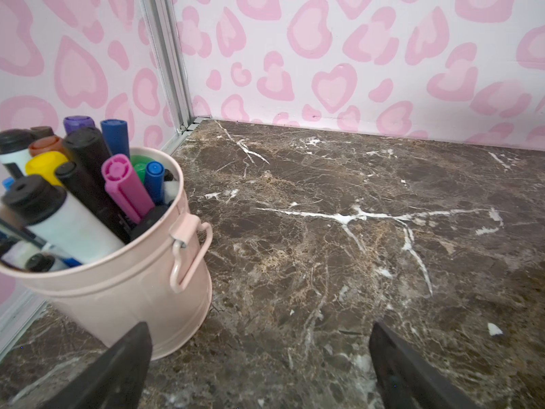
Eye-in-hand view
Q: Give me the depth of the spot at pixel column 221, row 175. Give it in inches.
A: That's 12.5 in.
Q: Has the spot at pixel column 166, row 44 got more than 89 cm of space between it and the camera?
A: No
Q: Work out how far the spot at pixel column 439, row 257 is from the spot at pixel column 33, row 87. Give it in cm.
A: It comes to 45.0 cm.
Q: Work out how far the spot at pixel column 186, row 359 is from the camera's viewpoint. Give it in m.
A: 0.166 m from the camera.
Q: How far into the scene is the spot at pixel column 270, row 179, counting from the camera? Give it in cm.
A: 31.2 cm from the camera.
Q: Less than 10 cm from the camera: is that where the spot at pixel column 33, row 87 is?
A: No
